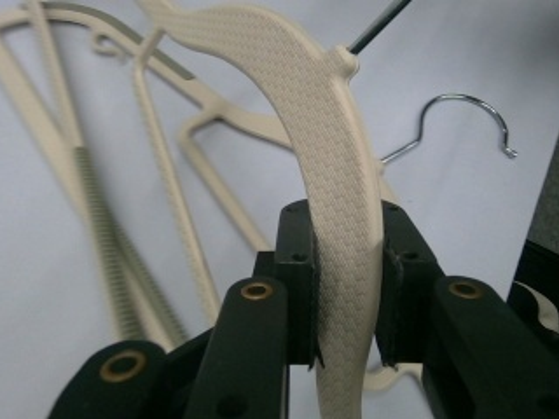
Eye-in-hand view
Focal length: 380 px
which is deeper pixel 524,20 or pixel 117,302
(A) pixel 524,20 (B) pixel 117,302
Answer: (A)
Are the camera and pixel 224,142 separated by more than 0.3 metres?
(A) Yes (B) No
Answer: (B)
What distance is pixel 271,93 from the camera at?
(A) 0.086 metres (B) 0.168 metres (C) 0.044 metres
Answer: (A)
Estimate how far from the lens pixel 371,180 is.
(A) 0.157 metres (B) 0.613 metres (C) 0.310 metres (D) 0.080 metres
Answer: (D)
